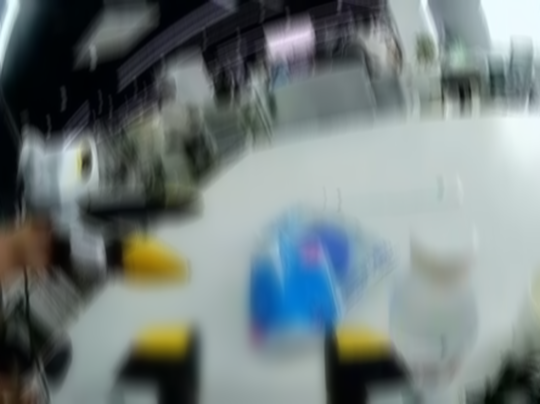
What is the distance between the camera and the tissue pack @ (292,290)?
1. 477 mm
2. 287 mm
2. 287 mm
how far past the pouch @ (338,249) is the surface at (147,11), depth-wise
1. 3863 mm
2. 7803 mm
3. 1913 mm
3. 1913 mm
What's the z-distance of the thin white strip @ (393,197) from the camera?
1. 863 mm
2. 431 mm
2. 431 mm
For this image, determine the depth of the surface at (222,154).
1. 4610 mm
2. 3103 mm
2. 3103 mm
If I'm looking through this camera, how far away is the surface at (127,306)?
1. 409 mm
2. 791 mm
1. 409 mm
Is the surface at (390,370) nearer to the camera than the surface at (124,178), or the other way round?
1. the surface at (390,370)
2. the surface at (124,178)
1. the surface at (390,370)
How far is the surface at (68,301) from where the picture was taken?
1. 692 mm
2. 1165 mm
2. 1165 mm
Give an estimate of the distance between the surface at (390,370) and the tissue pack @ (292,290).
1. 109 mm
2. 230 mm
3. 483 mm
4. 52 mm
2. 230 mm
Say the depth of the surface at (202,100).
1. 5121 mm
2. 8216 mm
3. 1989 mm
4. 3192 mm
1. 5121 mm
